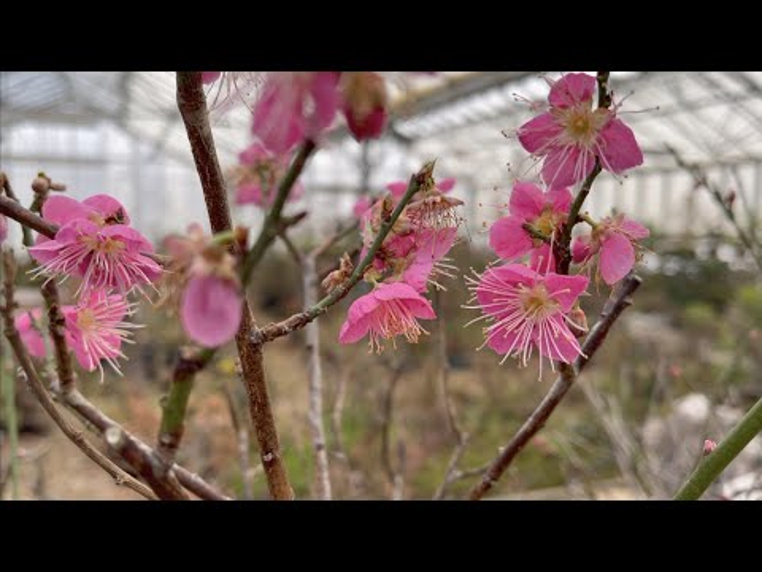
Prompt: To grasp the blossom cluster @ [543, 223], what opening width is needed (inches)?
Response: 1.3 in

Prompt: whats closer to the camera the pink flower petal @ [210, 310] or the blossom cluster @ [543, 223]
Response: The pink flower petal

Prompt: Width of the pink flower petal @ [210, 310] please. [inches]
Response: 0.5 in

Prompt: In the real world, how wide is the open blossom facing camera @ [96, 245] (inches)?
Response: 0.9 in

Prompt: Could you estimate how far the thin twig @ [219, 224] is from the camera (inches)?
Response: 9.1 in

